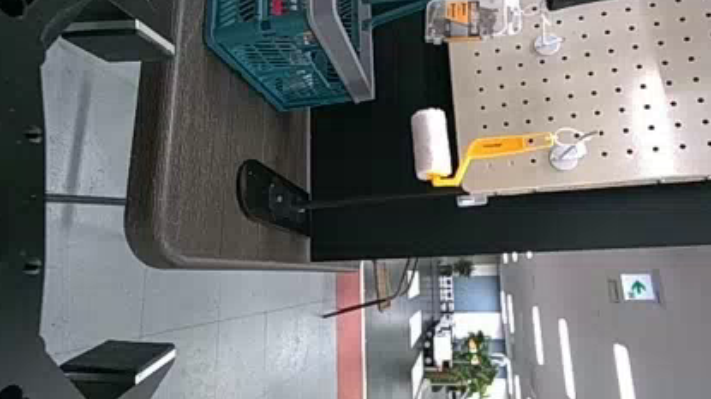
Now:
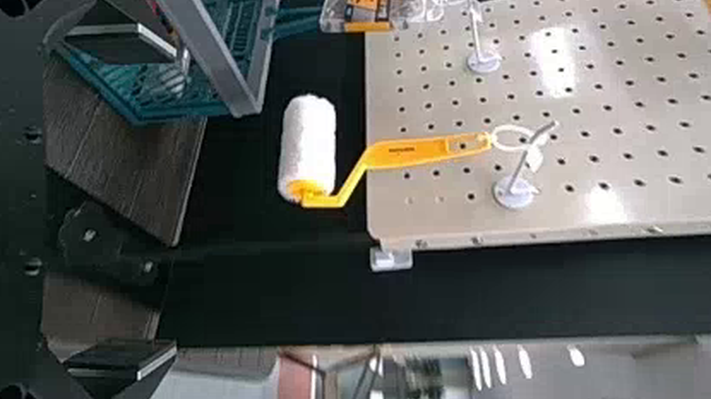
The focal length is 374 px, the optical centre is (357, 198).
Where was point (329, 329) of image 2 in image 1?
[431, 246]
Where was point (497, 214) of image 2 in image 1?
[551, 174]
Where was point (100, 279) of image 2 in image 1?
[284, 223]
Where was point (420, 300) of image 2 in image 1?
[493, 226]
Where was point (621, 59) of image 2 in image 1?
[662, 39]
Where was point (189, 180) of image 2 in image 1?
[308, 140]
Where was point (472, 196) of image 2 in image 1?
[533, 160]
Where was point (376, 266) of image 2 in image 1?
[461, 204]
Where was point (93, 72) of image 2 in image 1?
[264, 87]
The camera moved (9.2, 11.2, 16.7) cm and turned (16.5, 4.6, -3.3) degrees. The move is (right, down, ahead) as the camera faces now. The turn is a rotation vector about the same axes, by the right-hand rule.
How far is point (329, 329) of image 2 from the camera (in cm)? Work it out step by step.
In image 1: (431, 246)
Lens distortion: small
Corrected for the turn = (431, 246) rotated by (-16.5, -4.6, 3.3) degrees = (399, 365)
Parallax in x = 399 - 329 = 70 px
Pixels from centre = 399 - 357 = 42 px
Depth = (focal length * move right - pixels from centre * move ahead) / parallax = (374 * 9.2 - 42 * 16.7) / 70 = (3440.8 - 701.4) / 70 = 2739.4 / 70 = 39.1 cm
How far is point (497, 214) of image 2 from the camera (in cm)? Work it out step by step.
In image 1: (551, 174)
Lens distortion: small
Corrected for the turn = (551, 174) rotated by (-16.5, -4.6, 3.3) degrees = (517, 292)
Parallax in y = 292 - 214 = 78 px
Pixels from centre = 292 - 198 = 94 px
Depth = (focal length * move down - pixels from centre * move ahead) / parallax = (374 * 11.2 - 94 * 16.7) / 78 = (4188.8 - 1569.8) / 78 = 2619 / 78 = 33.6 cm
